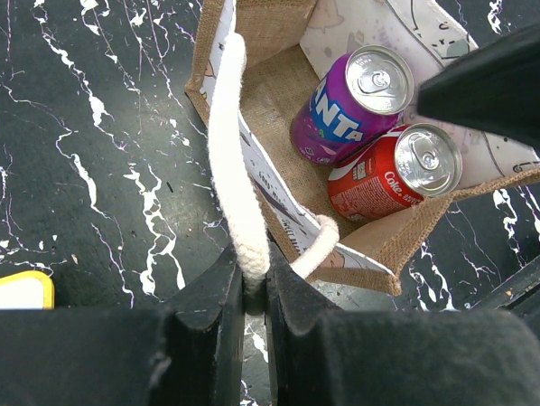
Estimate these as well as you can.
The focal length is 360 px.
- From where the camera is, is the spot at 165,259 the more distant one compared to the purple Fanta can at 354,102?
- Yep.
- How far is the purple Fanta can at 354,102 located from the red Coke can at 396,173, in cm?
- That's roughly 5.6 cm.
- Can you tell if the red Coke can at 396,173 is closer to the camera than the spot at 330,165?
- Yep.
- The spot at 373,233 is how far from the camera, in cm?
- Estimated at 26.1 cm.
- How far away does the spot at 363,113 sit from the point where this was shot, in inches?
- 9.7 in or so.
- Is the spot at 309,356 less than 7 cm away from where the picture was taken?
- Yep.
